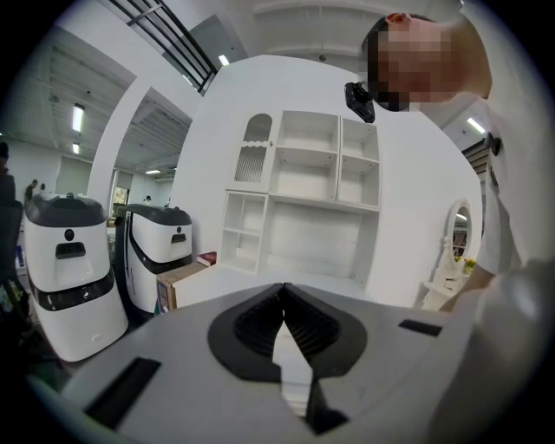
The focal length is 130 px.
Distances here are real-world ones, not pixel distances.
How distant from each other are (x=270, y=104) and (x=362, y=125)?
951mm

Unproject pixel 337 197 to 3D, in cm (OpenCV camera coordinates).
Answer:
(33.7, -13.5, 72.8)

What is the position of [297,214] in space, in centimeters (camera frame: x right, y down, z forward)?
(13.9, -4.5, 103.1)

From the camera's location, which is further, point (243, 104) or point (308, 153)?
point (243, 104)

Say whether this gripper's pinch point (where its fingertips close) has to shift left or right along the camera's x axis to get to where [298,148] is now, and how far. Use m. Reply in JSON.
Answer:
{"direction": "right", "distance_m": 0.108}

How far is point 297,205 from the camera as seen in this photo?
1.033 meters

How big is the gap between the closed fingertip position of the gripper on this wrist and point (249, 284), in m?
0.628

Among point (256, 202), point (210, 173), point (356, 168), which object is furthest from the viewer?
point (210, 173)

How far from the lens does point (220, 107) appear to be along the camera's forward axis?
49.91 inches

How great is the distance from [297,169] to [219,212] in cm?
81.3

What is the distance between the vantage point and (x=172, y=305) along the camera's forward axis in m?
0.546

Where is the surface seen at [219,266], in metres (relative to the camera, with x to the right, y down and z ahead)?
(-0.399, 0.307, 0.790)

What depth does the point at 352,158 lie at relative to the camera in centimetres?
73.5

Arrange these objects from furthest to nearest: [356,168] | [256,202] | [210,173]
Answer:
[210,173] → [256,202] → [356,168]

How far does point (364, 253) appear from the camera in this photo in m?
0.799

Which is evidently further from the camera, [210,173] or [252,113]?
[210,173]

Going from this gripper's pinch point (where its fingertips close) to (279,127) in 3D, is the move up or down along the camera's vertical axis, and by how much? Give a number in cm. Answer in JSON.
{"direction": "up", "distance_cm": 68.0}

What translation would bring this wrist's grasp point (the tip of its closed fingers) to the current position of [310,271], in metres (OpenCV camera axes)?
(0.222, 0.349, 0.854)

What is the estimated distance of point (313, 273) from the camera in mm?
946

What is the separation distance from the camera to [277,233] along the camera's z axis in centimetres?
105.4

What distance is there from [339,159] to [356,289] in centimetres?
82.7

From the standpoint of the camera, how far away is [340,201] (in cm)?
72.5

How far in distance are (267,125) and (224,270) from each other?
39.47 inches

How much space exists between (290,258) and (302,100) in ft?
5.014

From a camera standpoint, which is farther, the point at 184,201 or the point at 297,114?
the point at 184,201

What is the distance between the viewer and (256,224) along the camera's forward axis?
3.596 ft

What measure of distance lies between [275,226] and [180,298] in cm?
79.0
